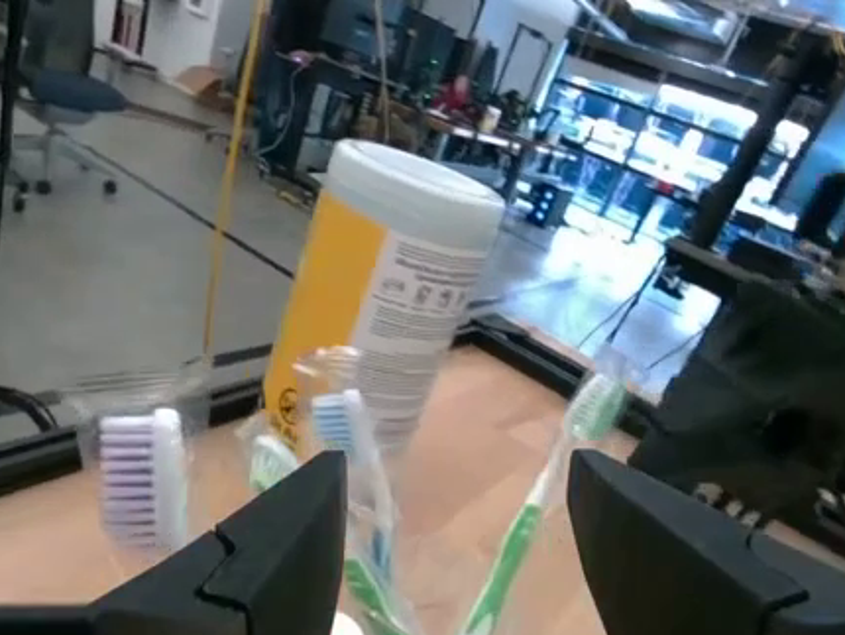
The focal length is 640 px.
the depth at the toothbrush at (140,439)?
A: 0.131 metres
B: 0.234 metres
Answer: A
Estimate the toothbrush at (140,439)'s real width, not how big it looks in the image. I need it in meters.
Answer: 0.017 metres
Give me the longest visible dimension of the toothbrush at (140,439).
A: 0.006 metres
B: 0.013 metres
C: 0.028 metres
D: 0.061 metres
Answer: C
